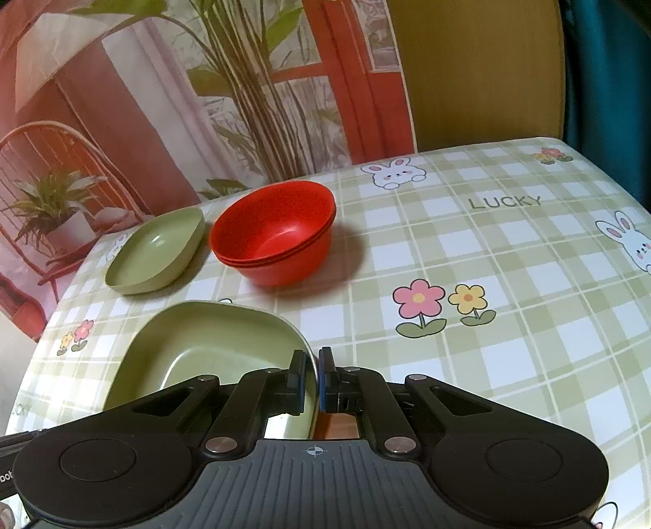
From the camera's point of view, how much farther is point 152,90 than point 555,320? About 0.182 m.
camera to point 124,265 distance pls About 0.404 m.
Point 460,244 — depth? About 0.276 m.
